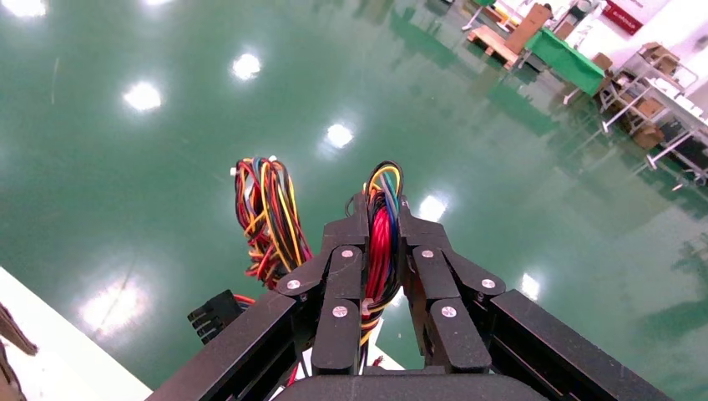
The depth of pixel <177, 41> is 207 cm.
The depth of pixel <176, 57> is 197 cm.
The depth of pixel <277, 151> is 183 cm.
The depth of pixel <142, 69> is 180 cm.
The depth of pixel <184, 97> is 180 cm.
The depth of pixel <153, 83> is 176 cm.
